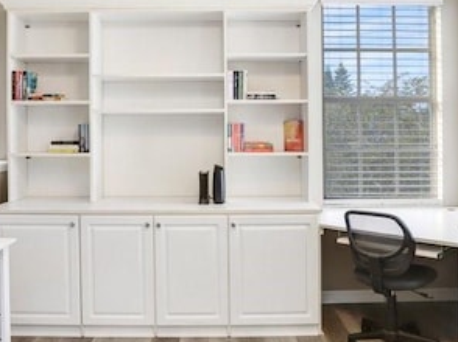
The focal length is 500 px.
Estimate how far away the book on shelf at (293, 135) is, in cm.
370.9
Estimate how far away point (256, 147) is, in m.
3.713
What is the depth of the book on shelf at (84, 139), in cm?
368.1
